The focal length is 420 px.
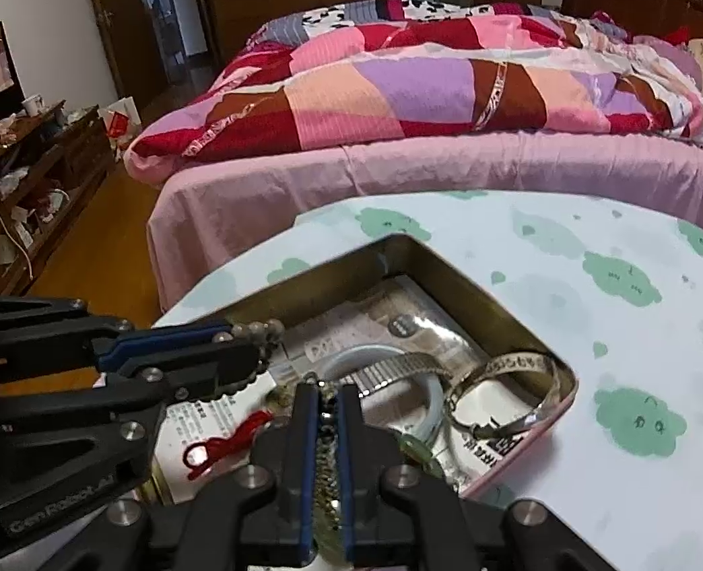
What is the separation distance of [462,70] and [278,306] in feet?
2.652

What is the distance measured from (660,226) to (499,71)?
68.5 cm

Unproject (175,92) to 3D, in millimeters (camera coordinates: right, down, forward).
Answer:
(-1612, -1818, 3301)

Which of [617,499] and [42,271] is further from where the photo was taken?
[42,271]

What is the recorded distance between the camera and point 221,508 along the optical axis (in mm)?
66

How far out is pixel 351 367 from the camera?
229 mm

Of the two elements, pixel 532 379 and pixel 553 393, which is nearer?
pixel 553 393

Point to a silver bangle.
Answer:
(510, 372)

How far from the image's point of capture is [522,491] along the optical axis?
0.583 feet

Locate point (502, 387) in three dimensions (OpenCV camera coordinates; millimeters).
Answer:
(88, 58, 222)

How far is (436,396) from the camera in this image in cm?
20.6

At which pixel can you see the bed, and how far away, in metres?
[469,170], 0.795 metres

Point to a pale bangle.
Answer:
[368, 356]

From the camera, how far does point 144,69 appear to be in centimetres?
301.2

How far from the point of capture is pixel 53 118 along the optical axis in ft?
4.992

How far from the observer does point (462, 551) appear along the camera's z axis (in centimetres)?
5.8

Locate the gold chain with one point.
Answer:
(328, 459)

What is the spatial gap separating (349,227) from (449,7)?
2075 mm

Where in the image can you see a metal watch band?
(405, 368)

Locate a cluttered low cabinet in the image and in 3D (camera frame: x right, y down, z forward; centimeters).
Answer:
(31, 170), at (-136.4, -51.1, 133.4)

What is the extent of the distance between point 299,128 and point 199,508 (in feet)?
2.645

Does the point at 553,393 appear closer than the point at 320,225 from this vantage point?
Yes

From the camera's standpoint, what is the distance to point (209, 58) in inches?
149.16
